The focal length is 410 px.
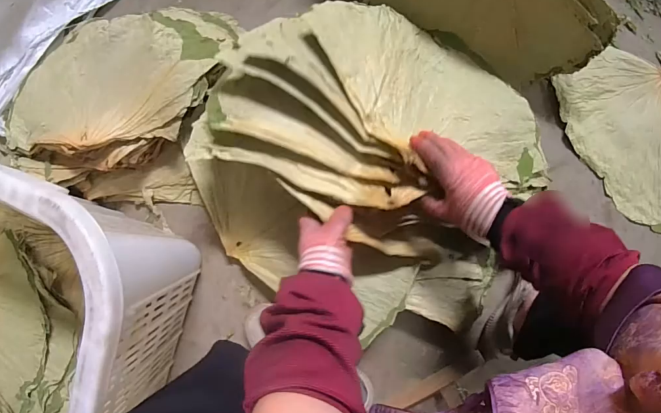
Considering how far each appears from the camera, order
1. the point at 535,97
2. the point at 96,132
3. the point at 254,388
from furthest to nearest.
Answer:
1. the point at 535,97
2. the point at 96,132
3. the point at 254,388

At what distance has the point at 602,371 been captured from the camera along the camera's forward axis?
220 mm

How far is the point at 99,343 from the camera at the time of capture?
261mm

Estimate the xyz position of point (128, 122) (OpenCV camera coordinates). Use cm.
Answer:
(-32.1, -14.0, 58.2)

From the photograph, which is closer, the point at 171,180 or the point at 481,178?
the point at 481,178

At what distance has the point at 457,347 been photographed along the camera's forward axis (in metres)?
0.617

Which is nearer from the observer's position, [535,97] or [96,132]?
[96,132]

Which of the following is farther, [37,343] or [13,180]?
[37,343]

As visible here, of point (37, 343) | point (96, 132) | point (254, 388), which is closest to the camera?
point (254, 388)

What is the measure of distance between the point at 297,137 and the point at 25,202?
13.07 inches

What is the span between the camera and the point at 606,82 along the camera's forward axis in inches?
24.60

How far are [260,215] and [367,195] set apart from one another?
197 millimetres

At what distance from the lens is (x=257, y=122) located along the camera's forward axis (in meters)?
0.506

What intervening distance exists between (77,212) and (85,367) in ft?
0.411

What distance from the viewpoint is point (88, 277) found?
264 mm

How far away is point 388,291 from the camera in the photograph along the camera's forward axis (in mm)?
581

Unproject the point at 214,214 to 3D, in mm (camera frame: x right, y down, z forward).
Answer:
(-184, 12, 627)

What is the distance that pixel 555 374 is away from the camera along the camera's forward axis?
0.210 meters

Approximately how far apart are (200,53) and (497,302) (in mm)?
629

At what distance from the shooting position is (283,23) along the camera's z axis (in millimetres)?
522

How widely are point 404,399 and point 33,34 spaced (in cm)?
101.6

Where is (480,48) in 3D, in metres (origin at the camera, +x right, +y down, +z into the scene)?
(0.257, -0.267, 0.614)

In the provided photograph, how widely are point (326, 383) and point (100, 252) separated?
214 mm
